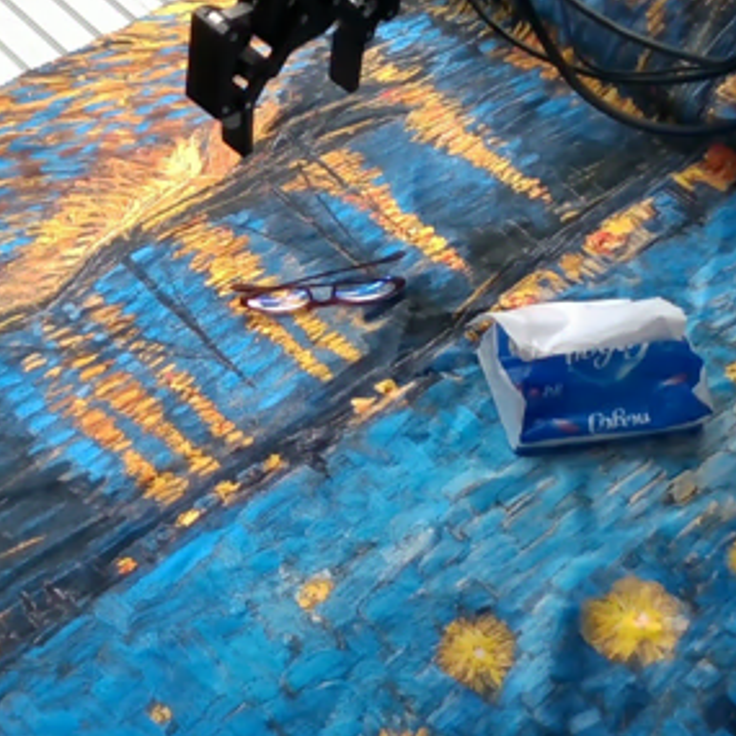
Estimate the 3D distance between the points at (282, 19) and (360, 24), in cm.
6.5
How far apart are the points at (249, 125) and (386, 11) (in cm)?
11.2
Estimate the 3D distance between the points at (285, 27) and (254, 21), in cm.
2.0
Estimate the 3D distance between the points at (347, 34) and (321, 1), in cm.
6.2
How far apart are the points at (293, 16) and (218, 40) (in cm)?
4.9
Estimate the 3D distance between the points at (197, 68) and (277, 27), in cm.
5.0
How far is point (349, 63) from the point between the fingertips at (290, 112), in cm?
4.8
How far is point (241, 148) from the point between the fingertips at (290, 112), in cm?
4.9
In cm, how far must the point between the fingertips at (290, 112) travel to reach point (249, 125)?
5.1
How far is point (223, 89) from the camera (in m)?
0.660
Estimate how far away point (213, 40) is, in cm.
63.8
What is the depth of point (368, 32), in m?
0.721
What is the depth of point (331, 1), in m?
0.667
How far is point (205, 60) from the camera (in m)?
0.651
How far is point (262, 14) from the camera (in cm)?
64.6
